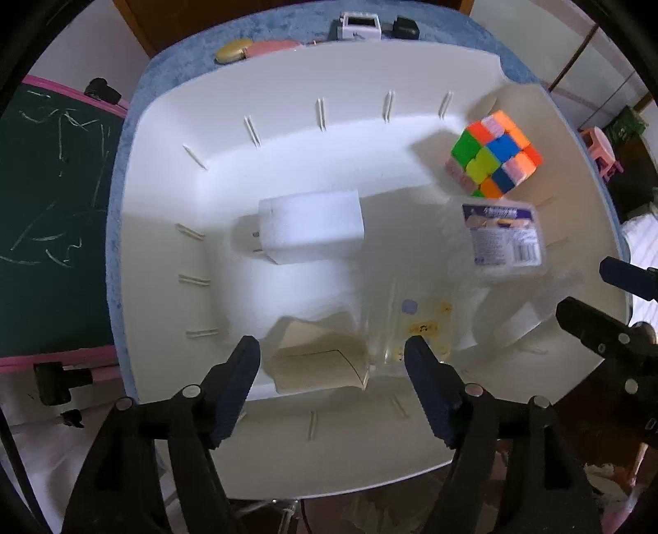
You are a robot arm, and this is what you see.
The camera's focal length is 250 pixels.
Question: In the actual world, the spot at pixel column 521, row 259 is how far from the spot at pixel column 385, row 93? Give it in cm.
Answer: 16.3 cm

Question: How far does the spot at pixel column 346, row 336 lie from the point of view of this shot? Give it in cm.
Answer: 16.1 cm

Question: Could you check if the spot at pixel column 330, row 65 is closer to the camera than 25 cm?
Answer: yes

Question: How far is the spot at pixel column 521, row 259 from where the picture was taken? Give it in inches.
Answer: 5.4 in

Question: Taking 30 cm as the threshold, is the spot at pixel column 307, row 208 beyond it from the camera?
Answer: no

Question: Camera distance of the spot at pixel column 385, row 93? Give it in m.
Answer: 0.163 m

